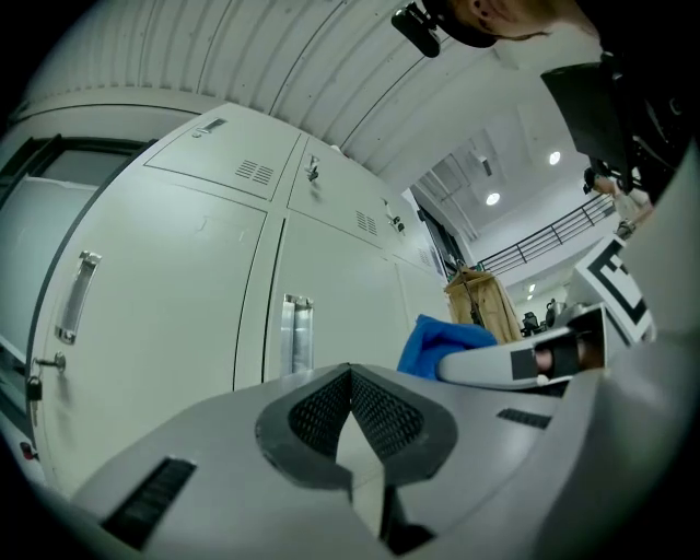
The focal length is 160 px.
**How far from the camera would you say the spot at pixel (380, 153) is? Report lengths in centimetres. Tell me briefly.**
It's roughly 144.3 centimetres from the lens.

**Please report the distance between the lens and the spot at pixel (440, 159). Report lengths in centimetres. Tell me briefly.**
Depth: 122.3 centimetres.

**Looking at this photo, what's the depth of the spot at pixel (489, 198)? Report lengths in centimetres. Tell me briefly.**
Estimated at 413.1 centimetres.

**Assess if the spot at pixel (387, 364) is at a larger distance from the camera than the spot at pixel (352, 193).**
no

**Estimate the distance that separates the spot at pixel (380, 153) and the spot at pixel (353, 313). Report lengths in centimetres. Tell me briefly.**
Roughly 182.5 centimetres in a straight line.

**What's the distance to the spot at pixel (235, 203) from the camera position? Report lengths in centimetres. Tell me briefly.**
That's 22.3 centimetres.

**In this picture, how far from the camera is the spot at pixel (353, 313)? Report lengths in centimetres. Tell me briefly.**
Approximately 27.8 centimetres.

